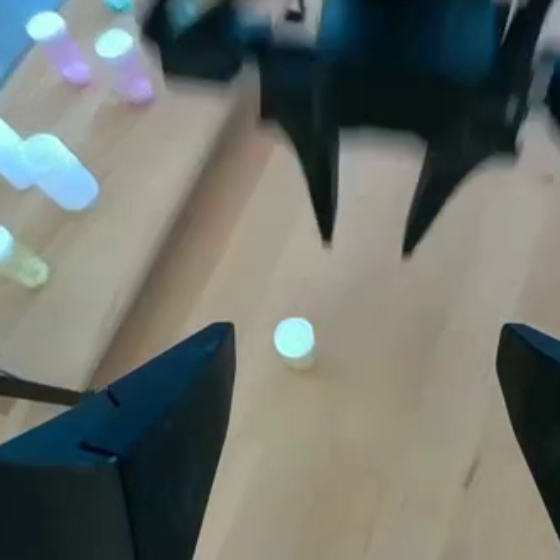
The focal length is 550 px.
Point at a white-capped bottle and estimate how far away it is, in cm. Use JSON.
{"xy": [64, 179], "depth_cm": 39.1}
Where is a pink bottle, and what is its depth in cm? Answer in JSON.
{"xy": [46, 27], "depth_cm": 41.1}
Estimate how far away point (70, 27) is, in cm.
48.3
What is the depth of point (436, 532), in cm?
37.1
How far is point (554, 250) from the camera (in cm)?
43.9
